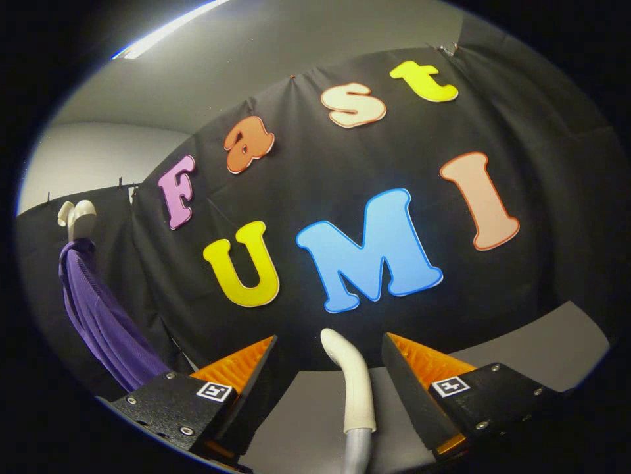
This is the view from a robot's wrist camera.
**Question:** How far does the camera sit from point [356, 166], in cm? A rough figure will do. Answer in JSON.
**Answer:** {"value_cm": 57}

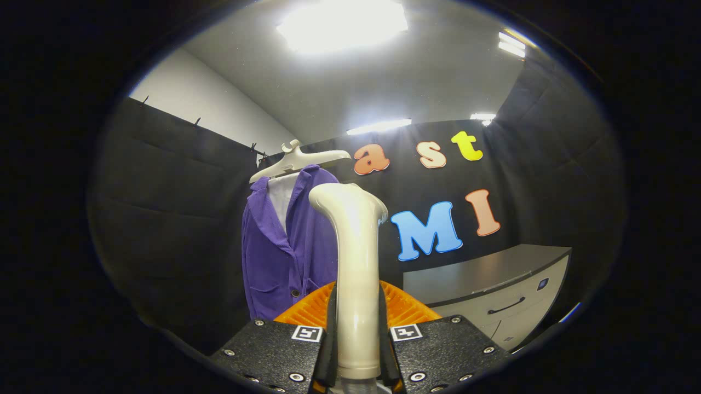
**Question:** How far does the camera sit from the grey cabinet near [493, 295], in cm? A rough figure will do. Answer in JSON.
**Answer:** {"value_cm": 27}

